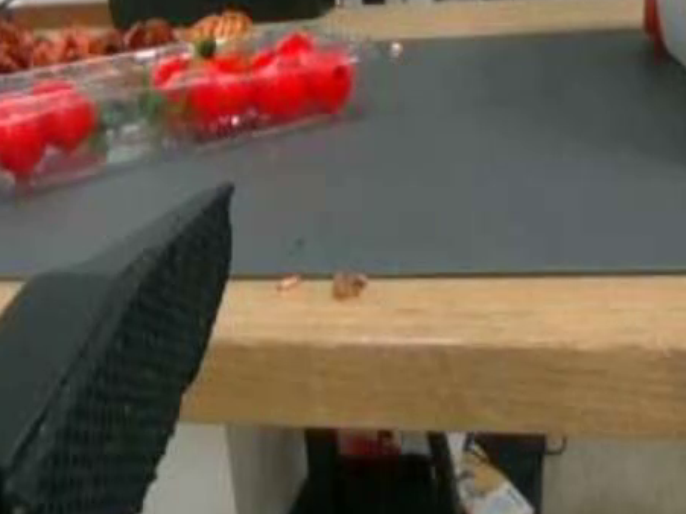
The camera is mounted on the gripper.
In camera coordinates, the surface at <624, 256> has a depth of 23.2 cm.
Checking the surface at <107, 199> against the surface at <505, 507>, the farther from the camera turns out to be the surface at <505, 507>.
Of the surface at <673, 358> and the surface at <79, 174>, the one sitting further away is the surface at <79, 174>.
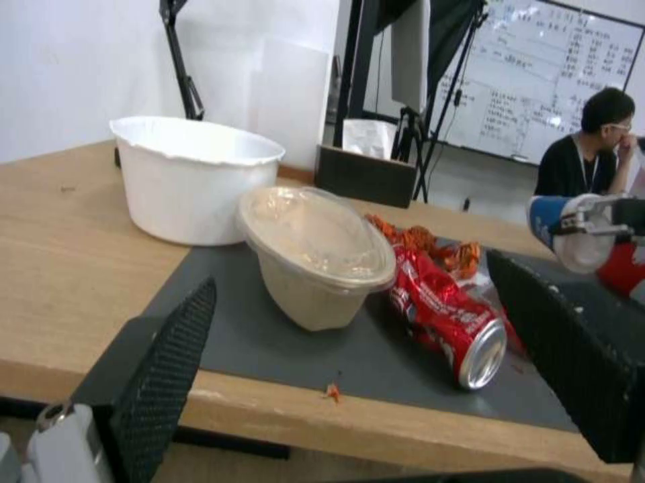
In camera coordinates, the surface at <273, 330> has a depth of 30.7 cm.
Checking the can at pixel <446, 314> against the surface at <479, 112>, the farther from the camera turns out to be the surface at <479, 112>.
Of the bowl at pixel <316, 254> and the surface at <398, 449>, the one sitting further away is the bowl at pixel <316, 254>.
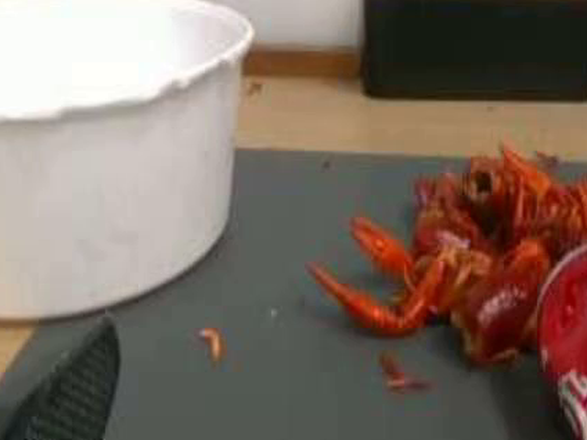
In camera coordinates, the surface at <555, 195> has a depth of 38.3 cm.
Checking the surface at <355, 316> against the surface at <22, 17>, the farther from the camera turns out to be the surface at <22, 17>.
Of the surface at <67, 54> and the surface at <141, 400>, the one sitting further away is the surface at <67, 54>.
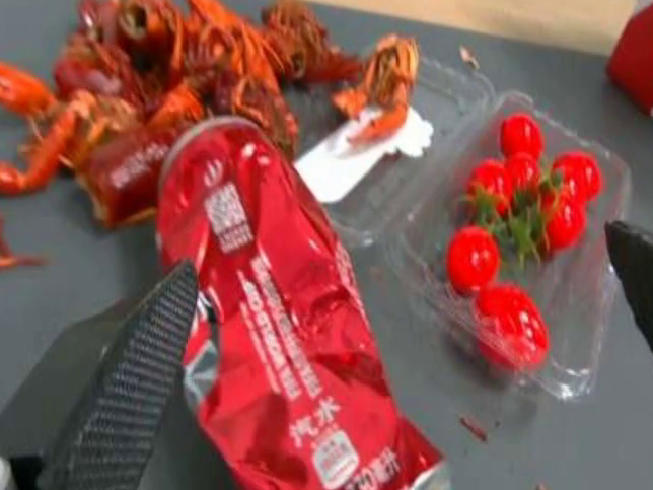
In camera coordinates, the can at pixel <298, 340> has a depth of 15.5 cm.
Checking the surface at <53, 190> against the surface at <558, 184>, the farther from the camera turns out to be the surface at <558, 184>.
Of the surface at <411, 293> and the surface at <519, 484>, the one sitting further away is the surface at <411, 293>.
